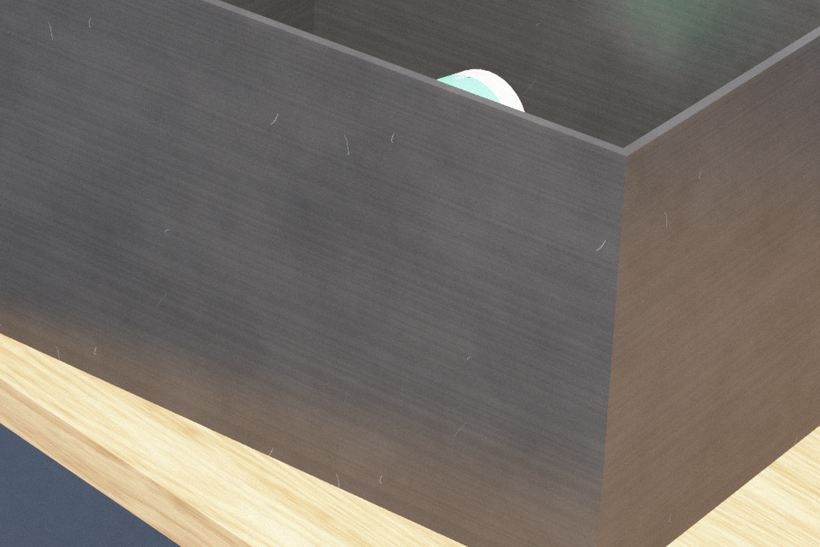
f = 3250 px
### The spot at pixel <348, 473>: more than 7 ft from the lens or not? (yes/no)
No.

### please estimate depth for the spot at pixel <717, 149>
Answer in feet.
4.5

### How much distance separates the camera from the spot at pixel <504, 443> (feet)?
4.6

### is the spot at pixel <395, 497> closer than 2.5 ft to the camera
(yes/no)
No.

